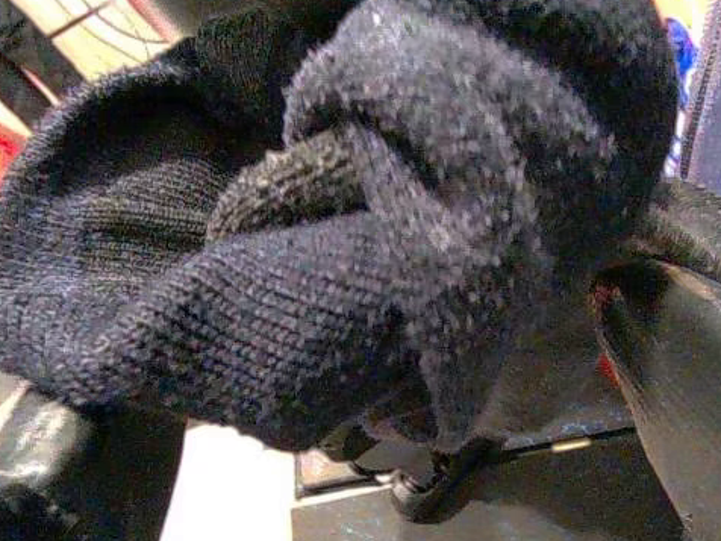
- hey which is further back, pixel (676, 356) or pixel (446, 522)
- Pixel (446, 522)
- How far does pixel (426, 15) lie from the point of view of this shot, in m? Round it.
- Approx. 0.06m
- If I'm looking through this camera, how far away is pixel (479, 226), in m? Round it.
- Approx. 0.05m
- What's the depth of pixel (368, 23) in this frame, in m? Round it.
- Approx. 0.06m
